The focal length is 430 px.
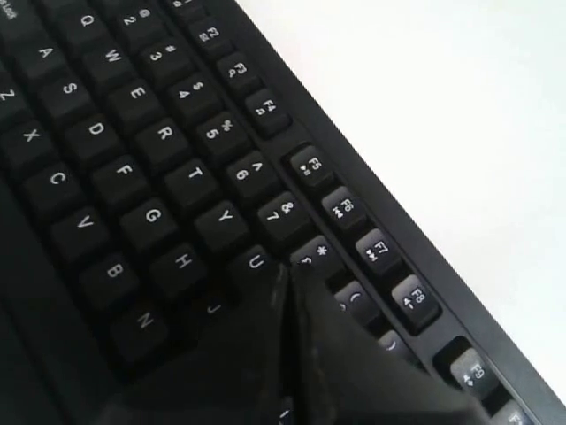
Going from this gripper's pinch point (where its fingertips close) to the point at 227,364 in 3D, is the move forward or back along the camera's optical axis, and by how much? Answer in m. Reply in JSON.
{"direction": "back", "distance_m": 0.054}

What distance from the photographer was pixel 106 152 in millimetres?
150

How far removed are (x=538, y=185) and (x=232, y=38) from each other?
14.0 centimetres

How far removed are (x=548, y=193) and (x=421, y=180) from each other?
55 millimetres

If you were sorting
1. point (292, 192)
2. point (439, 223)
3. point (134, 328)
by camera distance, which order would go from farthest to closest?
point (439, 223) → point (292, 192) → point (134, 328)

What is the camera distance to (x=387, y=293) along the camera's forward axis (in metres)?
0.142

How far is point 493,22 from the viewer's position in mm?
211

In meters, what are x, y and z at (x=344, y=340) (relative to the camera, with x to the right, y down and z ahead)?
(0.011, 0.025, 0.076)

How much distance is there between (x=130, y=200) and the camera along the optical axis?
146mm

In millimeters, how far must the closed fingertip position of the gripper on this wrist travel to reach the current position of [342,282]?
30

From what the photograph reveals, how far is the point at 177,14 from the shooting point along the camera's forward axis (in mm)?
171

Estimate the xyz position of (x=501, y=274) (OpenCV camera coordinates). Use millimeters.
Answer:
(85, 31, 171)

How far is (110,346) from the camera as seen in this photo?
13.2 centimetres

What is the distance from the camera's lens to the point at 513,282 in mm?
170

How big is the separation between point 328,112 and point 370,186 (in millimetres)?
45

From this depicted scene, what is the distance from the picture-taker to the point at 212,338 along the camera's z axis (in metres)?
0.076

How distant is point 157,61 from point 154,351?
0.101 meters

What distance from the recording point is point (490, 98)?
0.197m

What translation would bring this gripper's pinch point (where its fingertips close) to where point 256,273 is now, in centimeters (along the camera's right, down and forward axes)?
(-1.0, -0.8, 2.1)

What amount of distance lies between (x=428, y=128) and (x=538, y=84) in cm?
6.0

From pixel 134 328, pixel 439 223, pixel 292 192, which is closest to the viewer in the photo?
pixel 134 328

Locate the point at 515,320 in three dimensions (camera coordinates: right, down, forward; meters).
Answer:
(0.087, 0.047, 0.165)

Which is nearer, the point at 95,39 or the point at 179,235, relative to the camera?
the point at 179,235

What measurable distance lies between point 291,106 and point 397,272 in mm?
71

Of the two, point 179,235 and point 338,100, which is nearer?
point 179,235

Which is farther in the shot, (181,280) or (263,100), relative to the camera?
(263,100)

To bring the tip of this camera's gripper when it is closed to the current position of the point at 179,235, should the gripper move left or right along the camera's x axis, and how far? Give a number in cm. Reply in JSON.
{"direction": "left", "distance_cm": 3.5}
